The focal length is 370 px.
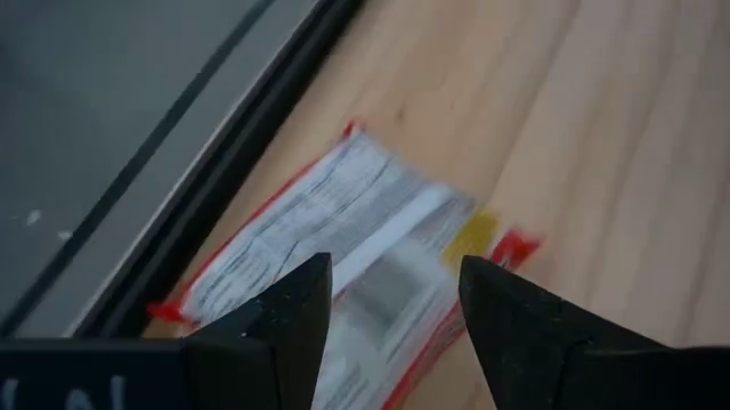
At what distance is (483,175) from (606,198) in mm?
58

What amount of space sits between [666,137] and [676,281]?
0.08 m

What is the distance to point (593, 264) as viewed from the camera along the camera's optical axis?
0.541 ft

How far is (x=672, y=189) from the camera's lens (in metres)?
0.17

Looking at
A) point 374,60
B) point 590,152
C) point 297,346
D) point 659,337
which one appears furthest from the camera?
point 374,60

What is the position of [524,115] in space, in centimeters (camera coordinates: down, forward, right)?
(-5.1, 20.2, 8.6)

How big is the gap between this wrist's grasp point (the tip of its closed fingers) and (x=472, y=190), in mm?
94

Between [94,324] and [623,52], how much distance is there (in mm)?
317

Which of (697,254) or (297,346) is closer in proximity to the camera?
(297,346)

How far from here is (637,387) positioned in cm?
4.7

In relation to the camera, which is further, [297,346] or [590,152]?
[590,152]

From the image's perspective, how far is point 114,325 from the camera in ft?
0.57

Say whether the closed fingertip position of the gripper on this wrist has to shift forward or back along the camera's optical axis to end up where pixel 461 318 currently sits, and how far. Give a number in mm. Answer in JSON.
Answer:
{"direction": "forward", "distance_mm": 51}

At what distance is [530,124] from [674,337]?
4.57 inches

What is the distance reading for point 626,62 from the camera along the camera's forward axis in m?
0.21

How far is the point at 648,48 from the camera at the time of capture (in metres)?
0.21

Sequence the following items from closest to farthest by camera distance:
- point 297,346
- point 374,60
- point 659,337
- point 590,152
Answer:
point 297,346
point 659,337
point 590,152
point 374,60

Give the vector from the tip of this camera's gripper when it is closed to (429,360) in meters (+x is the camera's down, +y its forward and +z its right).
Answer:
(0.046, 0.049, 0.017)

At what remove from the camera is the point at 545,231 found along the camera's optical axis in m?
0.17

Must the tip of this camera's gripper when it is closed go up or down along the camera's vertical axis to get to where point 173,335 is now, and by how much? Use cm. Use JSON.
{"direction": "down", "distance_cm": 4.2}

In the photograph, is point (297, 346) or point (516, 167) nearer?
point (297, 346)

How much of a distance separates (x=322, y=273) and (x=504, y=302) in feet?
0.14

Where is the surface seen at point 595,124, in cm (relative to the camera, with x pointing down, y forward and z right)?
(-4.5, 19.4, 12.1)

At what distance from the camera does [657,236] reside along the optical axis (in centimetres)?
16.6

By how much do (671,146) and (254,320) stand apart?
216mm

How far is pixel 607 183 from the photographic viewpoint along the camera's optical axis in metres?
0.18

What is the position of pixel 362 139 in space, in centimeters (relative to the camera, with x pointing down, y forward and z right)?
(-3.9, 20.9, -0.3)
